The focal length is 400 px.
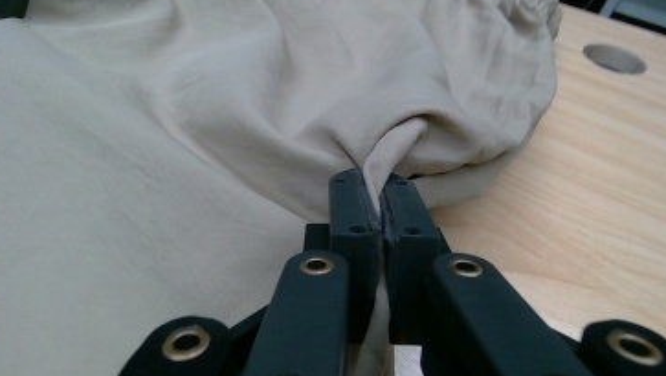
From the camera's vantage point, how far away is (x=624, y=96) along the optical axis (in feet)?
0.95

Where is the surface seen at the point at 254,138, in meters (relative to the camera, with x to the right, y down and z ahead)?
(-0.026, -0.017, 0.134)

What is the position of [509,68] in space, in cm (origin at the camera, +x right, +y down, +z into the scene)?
(8.5, -5.8, 19.1)

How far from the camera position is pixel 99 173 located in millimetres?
128

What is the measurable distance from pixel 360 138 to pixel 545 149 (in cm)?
17.4

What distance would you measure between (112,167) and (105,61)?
0.233 feet

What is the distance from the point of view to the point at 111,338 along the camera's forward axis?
0.319ft

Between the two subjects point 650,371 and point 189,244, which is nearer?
point 650,371

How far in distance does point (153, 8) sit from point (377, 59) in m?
0.11

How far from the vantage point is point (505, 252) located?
18.6 cm

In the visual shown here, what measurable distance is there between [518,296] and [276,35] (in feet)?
0.53

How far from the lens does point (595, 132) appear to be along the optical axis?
0.26 meters

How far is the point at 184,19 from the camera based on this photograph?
19.8 cm

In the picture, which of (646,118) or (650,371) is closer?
(650,371)

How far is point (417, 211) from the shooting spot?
87mm

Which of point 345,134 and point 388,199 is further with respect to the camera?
point 345,134

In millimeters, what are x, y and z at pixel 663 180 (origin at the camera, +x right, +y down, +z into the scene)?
(193, -4, 230)

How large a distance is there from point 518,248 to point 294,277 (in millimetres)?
154

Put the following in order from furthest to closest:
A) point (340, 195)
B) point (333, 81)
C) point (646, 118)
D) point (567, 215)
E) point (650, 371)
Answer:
point (646, 118) → point (567, 215) → point (333, 81) → point (340, 195) → point (650, 371)

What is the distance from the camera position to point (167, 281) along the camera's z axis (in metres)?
0.11

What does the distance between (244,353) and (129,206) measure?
7.9 cm

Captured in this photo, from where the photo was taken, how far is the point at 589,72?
1.021 ft

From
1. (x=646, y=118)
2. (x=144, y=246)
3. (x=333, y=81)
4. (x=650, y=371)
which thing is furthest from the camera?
(x=646, y=118)
